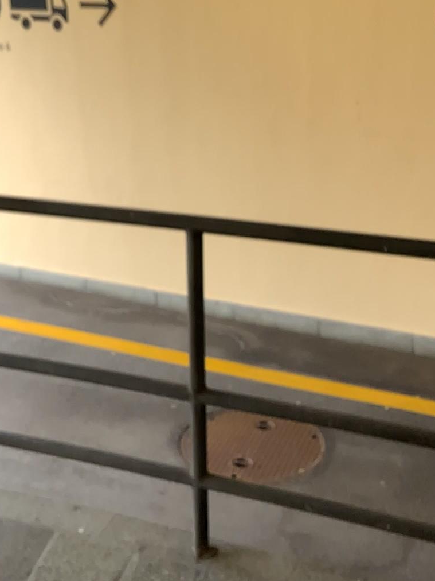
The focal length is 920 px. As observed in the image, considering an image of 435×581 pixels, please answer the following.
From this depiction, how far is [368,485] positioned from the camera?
4337 mm

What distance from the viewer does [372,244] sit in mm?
1967

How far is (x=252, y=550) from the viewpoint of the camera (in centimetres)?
261

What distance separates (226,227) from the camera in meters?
2.17

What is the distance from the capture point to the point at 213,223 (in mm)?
2136

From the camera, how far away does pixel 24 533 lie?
2.55m

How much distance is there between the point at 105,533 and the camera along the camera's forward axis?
258cm
